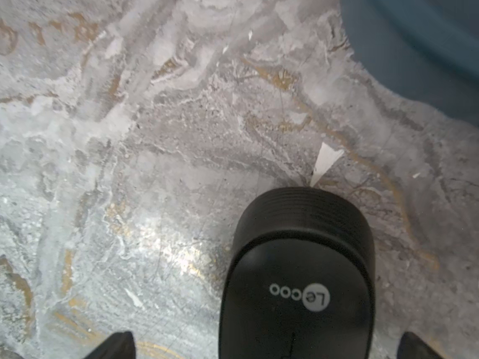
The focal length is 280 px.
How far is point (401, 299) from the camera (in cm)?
12.1
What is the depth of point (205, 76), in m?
0.127
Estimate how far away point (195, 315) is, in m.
0.135
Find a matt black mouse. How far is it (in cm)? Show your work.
Location: (296, 309)
Edge pixels: (222, 300), (373, 322)
Apparent span = √((373 - 222)² + (322 - 300)²) = 153 px
Physical span ≈ 5.3 cm
Depth = focal length · physical span / apparent span = 280 · 5.3 / 153 = 9.7 cm
